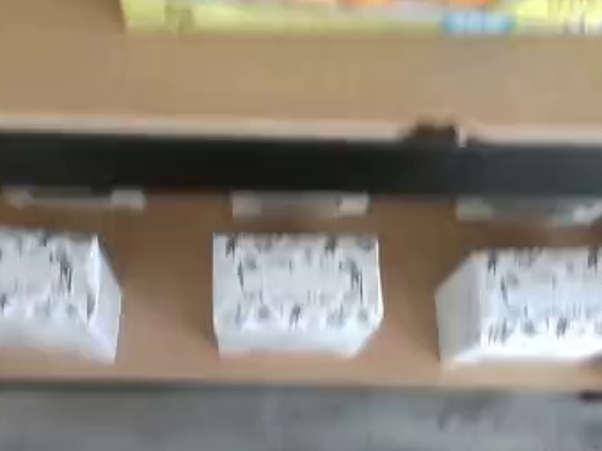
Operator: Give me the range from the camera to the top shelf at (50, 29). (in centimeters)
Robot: 31.1cm
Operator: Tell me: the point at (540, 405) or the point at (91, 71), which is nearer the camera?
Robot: the point at (91, 71)
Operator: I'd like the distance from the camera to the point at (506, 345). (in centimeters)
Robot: 79.8cm
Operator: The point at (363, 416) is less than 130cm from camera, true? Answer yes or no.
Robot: yes
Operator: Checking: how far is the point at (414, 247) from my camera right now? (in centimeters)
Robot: 94.7cm
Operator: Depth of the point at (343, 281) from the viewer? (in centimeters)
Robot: 77.0cm
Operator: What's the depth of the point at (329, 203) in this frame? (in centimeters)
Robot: 90.8cm
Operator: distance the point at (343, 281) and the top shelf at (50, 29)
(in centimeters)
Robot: 48.0cm
